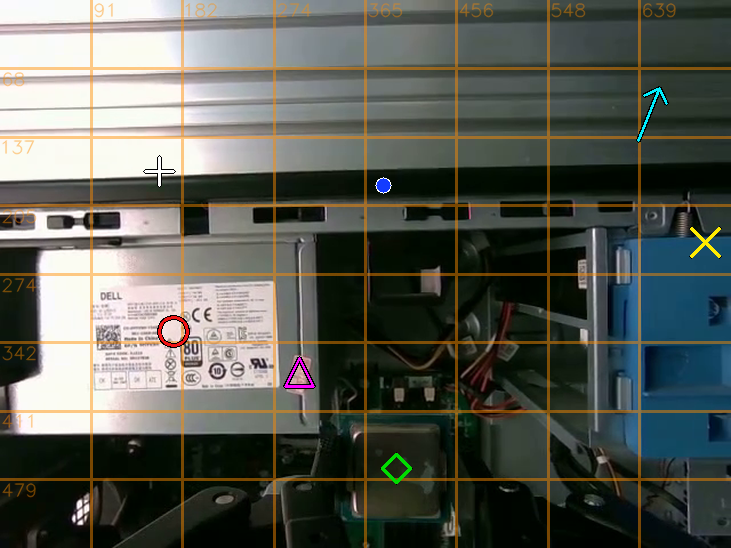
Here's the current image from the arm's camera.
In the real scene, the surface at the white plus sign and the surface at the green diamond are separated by 29.1 centimetres, point to point.
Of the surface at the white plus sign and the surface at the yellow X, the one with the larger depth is the surface at the white plus sign.
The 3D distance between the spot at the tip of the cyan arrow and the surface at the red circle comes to 36.4 centimetres.
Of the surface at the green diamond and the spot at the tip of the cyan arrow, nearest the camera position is the surface at the green diamond.
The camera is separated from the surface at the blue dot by 16.7 centimetres.
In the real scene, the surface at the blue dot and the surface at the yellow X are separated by 11.9 centimetres, point to point.
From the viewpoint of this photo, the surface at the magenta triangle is 18.0 centimetres away.
